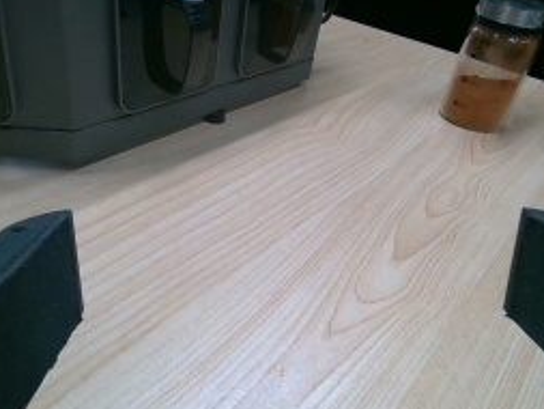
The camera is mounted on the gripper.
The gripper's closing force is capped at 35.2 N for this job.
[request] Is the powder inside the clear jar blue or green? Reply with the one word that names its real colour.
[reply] Orange-brown
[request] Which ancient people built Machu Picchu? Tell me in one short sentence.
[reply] The Inca built Machu Picchu in the 15th century.
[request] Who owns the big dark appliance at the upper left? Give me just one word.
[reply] Unknown
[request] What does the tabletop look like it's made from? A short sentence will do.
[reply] It seems to be made of light wood or a wood-look laminate.
[request] What is the distance between the camera and the spot at (435, 216) (meters)?
[reply] about 0.339 m
[request] Looking at this photo, what's the depth of the spot at (514, 11) (meters)?
[reply] about 0.413 m
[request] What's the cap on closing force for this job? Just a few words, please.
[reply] 35.2 N
